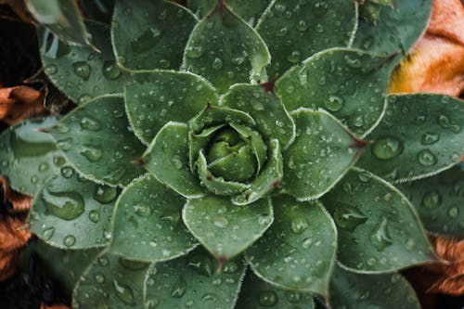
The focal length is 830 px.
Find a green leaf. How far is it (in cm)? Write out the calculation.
Pixel: (340, 86)
Edge pixels: (277, 82), (384, 90)
Apparent span = √((384 - 277)² + (90 - 82)²) = 107 px
Physical span ≈ 1.9 cm
Depth = focal length × physical span / apparent span = 830 × 1.9 / 107 = 14.7 cm
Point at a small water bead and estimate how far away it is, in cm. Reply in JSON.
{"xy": [387, 148], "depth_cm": 14.9}
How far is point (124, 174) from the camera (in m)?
0.148
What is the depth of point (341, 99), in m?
0.143
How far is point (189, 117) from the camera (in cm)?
14.8
